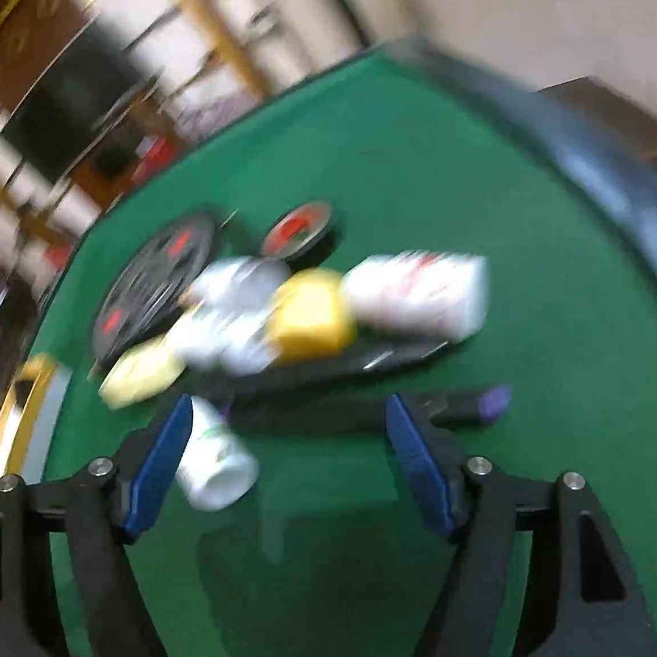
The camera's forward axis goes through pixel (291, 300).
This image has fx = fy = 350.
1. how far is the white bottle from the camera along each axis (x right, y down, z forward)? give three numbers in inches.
-1.5, 3.2, 6.4
